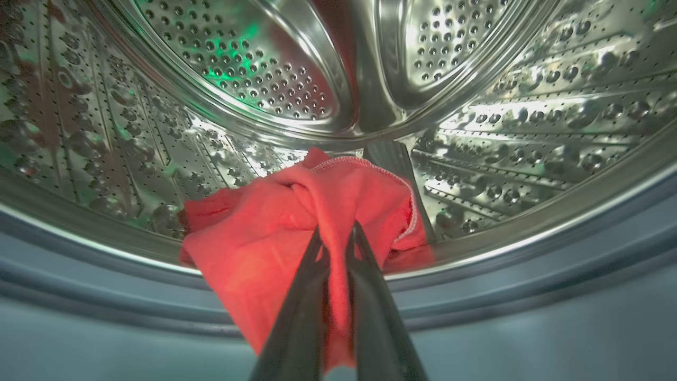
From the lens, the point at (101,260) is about 4.0 in away.
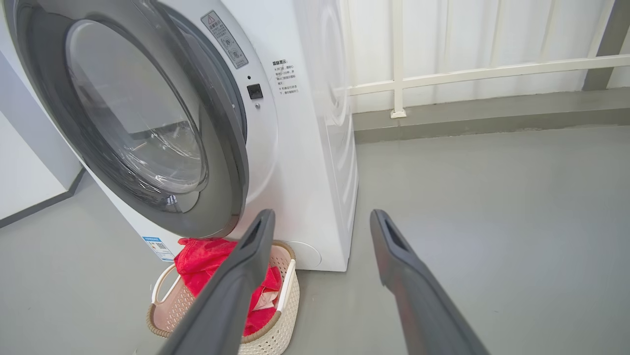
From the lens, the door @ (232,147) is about 12.1 in away.
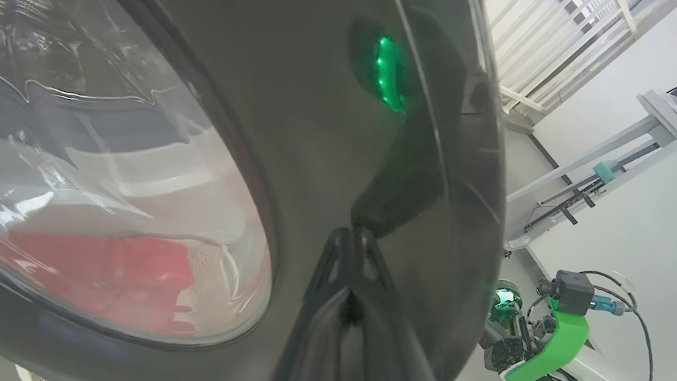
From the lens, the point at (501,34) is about 76.7 in away.
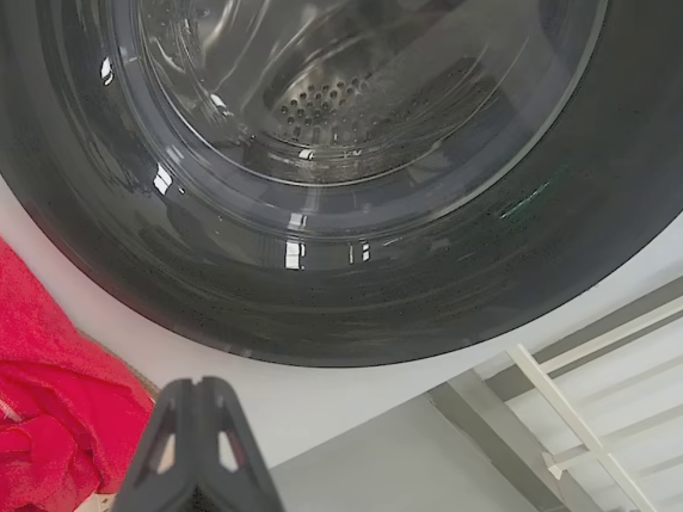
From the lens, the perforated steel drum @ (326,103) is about 17.6 in away.
